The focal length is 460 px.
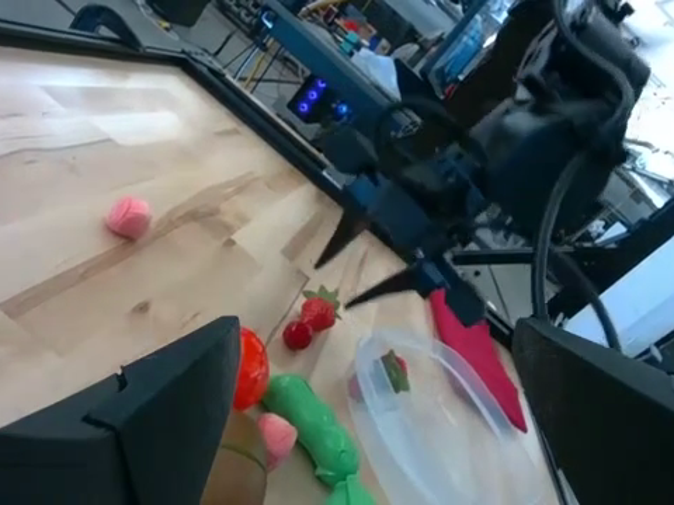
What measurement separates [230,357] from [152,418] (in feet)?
0.106

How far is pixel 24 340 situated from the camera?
25.8cm

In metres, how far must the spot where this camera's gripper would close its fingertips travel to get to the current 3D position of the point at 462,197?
0.208

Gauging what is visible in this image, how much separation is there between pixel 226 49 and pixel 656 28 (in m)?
4.059

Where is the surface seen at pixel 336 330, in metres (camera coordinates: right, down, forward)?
(-0.001, 0.082, 0.480)

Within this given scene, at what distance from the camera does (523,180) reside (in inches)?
10.60

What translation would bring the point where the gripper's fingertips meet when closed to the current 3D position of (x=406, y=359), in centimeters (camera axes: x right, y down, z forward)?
(6.5, 9.7, 38.4)

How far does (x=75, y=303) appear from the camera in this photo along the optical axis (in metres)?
0.298

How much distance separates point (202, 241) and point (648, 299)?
3886 mm

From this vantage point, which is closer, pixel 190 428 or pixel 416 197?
pixel 190 428

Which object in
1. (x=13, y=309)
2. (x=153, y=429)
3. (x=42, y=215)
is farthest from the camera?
(x=42, y=215)

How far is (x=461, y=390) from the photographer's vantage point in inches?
21.08

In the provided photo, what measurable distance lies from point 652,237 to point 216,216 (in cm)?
68.5

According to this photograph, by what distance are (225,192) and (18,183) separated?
0.773 feet

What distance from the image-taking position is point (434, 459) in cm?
41.5

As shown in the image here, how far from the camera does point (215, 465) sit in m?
0.219

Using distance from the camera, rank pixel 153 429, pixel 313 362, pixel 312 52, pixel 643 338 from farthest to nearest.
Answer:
pixel 643 338
pixel 312 52
pixel 313 362
pixel 153 429

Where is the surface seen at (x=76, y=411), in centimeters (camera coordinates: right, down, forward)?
(-3.6, 2.2, 6.1)

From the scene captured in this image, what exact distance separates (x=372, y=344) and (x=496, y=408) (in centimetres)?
21.5

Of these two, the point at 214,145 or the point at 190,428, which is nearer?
the point at 190,428

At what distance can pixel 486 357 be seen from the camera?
2.300 feet

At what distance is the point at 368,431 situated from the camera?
365 millimetres

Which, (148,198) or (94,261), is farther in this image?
(148,198)

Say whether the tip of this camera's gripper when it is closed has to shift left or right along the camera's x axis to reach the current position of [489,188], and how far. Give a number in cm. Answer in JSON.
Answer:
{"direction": "right", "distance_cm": 8.0}

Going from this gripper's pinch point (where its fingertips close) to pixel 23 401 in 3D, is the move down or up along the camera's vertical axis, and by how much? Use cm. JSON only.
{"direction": "down", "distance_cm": 5.8}

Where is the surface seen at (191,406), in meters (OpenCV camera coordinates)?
(-0.025, 0.026, 0.078)

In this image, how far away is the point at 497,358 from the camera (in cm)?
73.2
